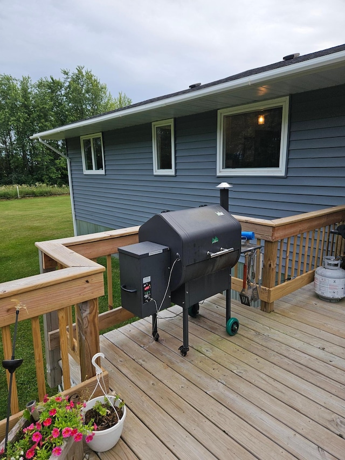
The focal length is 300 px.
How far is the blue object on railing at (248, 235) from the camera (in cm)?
254.7
